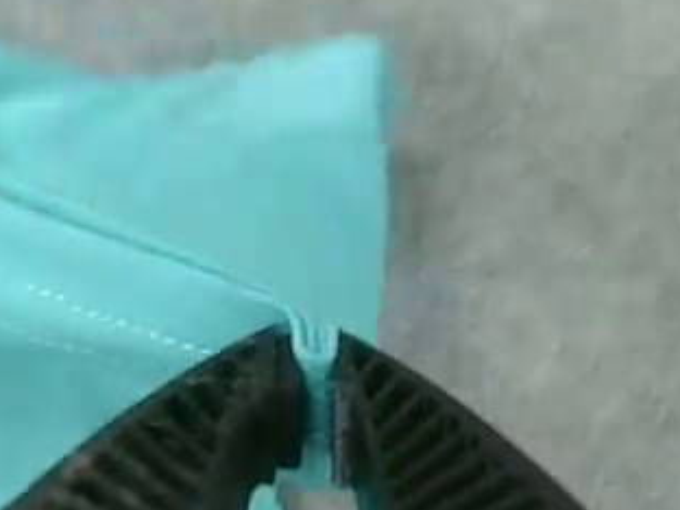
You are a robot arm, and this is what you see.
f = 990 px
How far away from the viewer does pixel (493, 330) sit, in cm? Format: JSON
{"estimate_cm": 28.2}
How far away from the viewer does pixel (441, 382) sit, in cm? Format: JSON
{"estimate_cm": 28.0}
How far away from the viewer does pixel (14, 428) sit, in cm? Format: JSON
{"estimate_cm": 23.7}
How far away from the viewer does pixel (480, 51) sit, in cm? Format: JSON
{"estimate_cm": 27.6}
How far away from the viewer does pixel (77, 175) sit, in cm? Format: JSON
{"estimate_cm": 22.8}
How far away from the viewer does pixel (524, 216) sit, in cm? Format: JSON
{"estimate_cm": 28.1}
